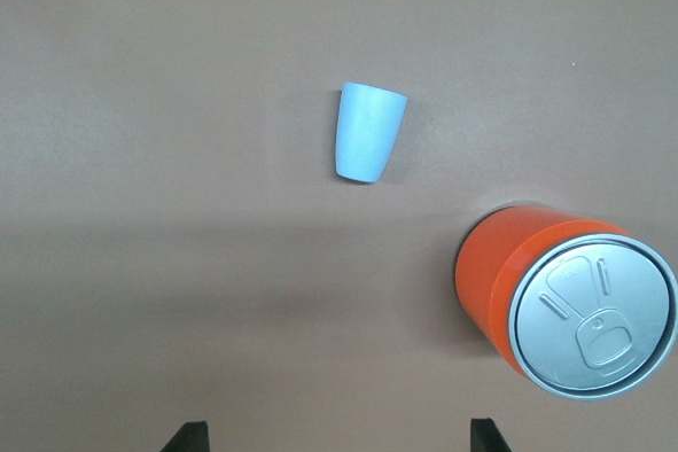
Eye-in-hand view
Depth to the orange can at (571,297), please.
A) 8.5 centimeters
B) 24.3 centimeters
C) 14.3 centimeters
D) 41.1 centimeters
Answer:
D
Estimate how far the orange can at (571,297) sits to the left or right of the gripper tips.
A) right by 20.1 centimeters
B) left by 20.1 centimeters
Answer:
A
